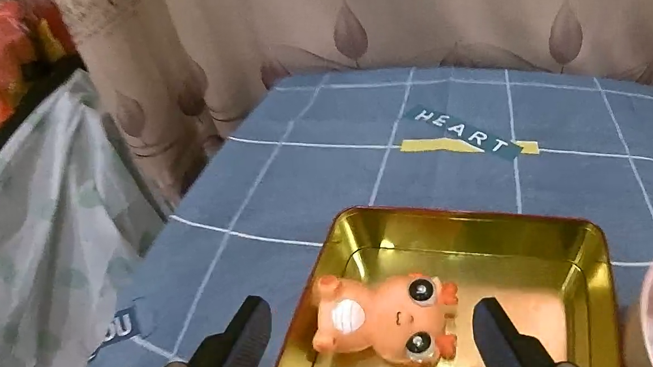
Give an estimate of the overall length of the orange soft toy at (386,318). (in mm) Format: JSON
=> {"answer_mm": 75}
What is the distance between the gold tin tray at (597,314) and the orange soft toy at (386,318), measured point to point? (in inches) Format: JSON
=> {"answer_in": 5.0}
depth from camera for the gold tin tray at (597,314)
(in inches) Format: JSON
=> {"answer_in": 6.6}
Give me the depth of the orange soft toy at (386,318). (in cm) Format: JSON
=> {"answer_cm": 17.9}
